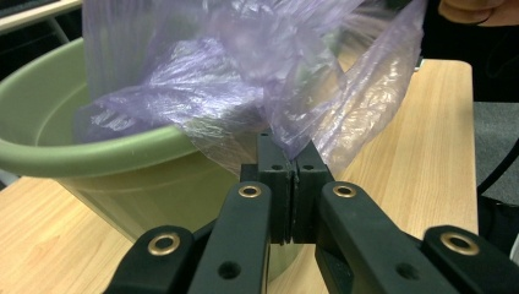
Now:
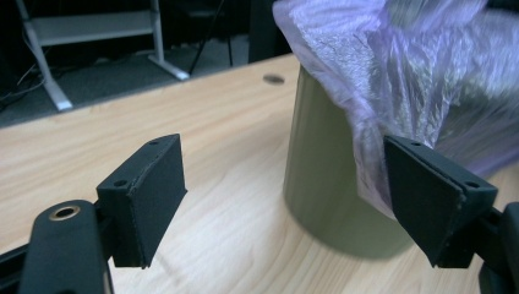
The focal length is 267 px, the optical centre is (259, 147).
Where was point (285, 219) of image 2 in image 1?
hidden
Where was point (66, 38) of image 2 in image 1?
out of view
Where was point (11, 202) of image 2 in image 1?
out of view
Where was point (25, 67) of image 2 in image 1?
out of view
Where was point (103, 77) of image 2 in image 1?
hidden
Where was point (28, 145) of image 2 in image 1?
out of view
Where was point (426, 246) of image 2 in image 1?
on the gripper
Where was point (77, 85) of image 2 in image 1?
hidden
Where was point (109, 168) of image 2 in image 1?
out of view
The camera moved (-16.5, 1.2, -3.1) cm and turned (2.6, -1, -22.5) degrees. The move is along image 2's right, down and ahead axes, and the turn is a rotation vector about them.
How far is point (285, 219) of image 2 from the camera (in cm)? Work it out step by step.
Match in image 1: hidden, so can't triangulate
Depth ≈ 29.3 cm
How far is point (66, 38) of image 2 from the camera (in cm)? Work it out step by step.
Match in image 1: out of view, so can't triangulate
Depth ≈ 156.7 cm
